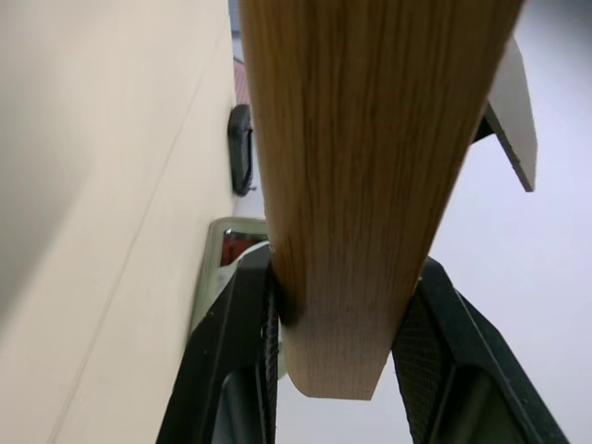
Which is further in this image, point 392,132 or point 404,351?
point 404,351

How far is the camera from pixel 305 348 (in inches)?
3.64

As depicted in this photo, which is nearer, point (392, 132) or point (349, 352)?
point (392, 132)

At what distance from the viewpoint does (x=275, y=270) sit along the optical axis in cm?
7.3

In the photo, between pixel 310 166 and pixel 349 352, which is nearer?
pixel 310 166

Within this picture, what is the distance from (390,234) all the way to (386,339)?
0.033 m

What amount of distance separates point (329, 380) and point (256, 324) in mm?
51

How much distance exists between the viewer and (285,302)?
0.077 m

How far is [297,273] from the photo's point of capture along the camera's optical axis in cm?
6.6

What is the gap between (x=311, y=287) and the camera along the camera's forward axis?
6.8 centimetres

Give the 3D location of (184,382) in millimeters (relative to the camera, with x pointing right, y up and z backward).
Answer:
(-17, -26, -58)

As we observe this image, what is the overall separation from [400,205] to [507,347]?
0.034 metres

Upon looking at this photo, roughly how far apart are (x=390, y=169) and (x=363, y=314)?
33 millimetres

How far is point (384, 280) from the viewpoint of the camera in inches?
2.53

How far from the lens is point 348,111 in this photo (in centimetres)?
4.8

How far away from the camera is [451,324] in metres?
0.062

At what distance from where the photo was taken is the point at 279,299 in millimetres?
77

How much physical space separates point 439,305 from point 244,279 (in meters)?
0.038

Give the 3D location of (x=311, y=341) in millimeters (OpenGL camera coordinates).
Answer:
(5, -29, -87)

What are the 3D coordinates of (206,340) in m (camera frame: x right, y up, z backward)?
(-0.015, -0.021, -0.063)
